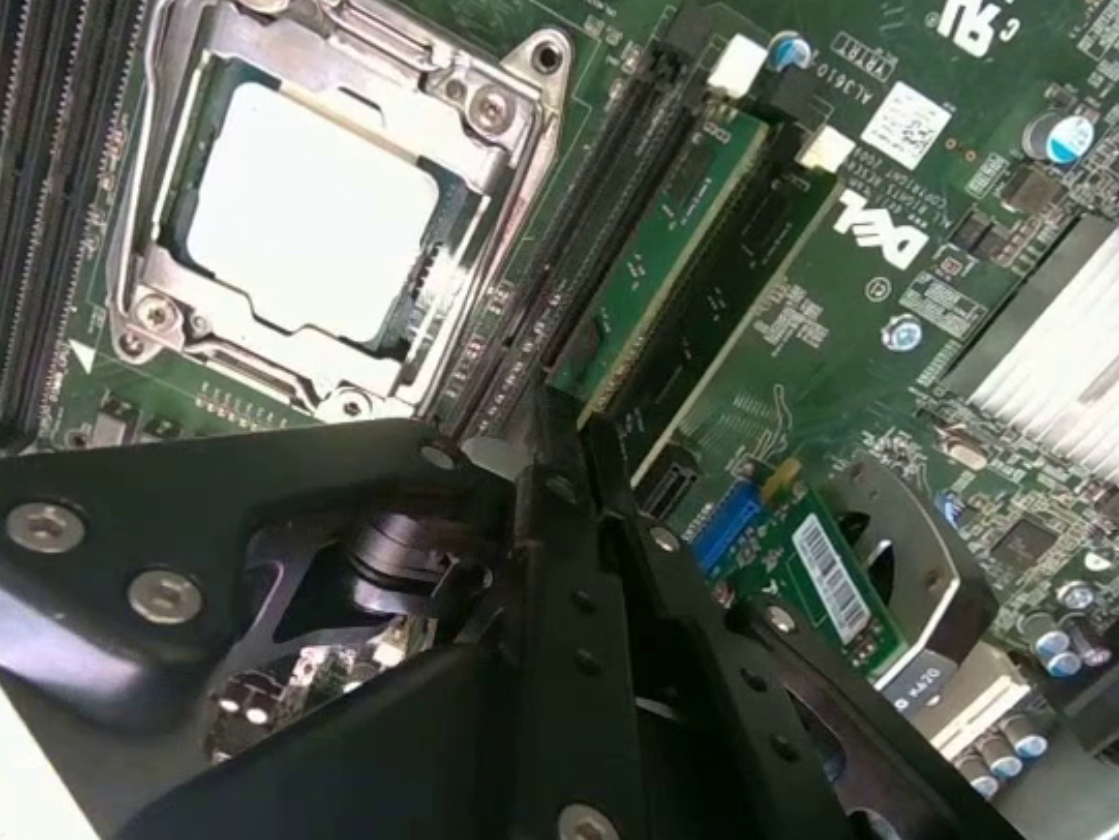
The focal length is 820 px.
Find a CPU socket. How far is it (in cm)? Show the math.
Pixel: (338, 174)
Edge pixels: (136, 163), (511, 239)
Size in pixels = √((511 − 136)² + (239 − 163)²) = 383 px
True size ≈ 7.7 cm
Depth = focal length × true size ÷ size in pixels = 820 × 7.7 ÷ 383 = 16.5 cm
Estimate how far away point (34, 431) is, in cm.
19.7
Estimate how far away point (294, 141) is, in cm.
15.6
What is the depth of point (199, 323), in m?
0.18
